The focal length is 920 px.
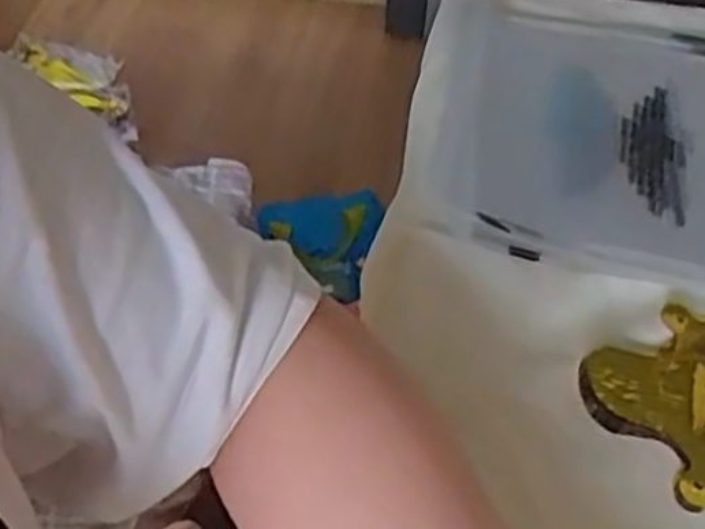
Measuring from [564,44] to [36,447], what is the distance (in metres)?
0.425

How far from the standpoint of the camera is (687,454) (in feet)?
1.371

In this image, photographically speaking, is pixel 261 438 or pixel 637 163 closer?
pixel 261 438

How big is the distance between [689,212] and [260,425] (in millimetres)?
292

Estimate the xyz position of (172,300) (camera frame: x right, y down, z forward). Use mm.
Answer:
(-66, 13, 339)

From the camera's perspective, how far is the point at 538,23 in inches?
24.78

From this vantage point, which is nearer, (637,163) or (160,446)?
(160,446)

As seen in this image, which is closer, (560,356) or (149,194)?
(149,194)

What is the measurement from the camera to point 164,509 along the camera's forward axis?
0.773 metres

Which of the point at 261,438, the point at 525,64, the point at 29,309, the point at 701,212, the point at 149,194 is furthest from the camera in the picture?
the point at 525,64

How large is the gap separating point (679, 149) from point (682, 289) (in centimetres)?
11.0

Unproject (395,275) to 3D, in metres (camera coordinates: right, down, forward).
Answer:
(0.023, 0.006, 0.497)

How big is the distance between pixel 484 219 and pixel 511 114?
0.300 ft

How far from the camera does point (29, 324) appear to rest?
0.298 metres

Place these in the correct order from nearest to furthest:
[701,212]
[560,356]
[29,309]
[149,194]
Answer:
[29,309] → [149,194] → [560,356] → [701,212]

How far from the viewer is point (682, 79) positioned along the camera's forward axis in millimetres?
588

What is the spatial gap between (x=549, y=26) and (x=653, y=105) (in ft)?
0.326

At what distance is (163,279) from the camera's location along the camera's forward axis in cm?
33.6

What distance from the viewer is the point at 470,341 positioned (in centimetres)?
46.4

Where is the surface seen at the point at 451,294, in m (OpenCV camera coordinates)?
(0.052, 0.015, 0.481)

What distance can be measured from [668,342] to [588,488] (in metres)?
0.094

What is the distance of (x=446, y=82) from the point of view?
0.582 meters

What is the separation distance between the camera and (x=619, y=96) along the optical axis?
22.65 inches
